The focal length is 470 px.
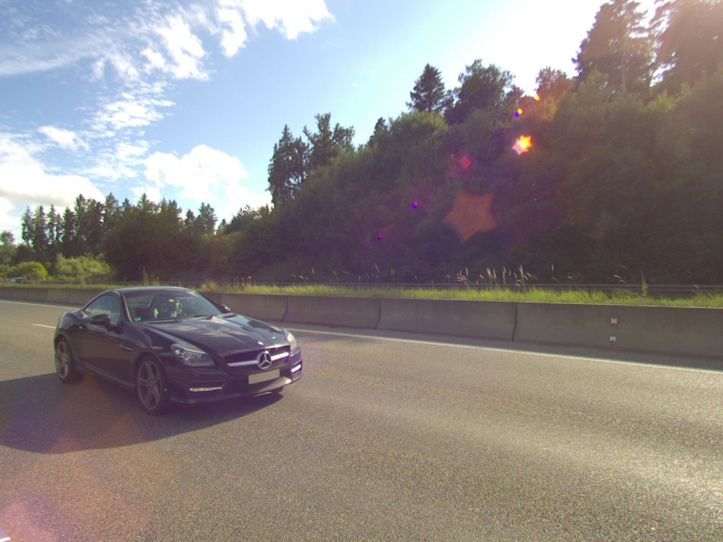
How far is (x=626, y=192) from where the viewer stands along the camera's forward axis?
87.7ft

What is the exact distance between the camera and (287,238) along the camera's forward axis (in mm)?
49442

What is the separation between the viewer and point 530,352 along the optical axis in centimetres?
850

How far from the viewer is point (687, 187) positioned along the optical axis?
90.3ft

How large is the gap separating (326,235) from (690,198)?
83.6 ft

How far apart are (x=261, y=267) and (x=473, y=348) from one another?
45.1 m

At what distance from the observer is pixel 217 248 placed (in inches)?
2204

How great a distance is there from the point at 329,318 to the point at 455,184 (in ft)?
73.4

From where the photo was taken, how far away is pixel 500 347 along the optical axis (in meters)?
9.12

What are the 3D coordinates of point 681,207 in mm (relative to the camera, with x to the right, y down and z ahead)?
(17154, -3306, 26256)

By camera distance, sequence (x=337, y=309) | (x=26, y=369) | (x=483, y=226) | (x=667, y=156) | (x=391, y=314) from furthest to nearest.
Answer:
(x=483, y=226) > (x=667, y=156) > (x=337, y=309) > (x=391, y=314) > (x=26, y=369)

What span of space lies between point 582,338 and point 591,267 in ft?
70.7

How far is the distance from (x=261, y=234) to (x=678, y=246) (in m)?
38.2

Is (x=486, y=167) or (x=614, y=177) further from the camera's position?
(x=486, y=167)

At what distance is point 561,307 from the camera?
9504 mm

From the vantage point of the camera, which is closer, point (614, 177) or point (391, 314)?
point (391, 314)

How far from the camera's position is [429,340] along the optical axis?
10225 mm

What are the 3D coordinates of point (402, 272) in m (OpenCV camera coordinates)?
(3.10, 0.09, 36.10)

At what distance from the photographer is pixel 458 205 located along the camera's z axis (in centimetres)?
3340

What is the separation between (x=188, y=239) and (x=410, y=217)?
38.7 meters

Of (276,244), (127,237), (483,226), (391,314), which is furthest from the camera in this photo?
(127,237)

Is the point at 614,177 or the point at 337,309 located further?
the point at 614,177

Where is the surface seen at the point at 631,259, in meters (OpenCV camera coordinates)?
(15.65, -0.63, 28.27)
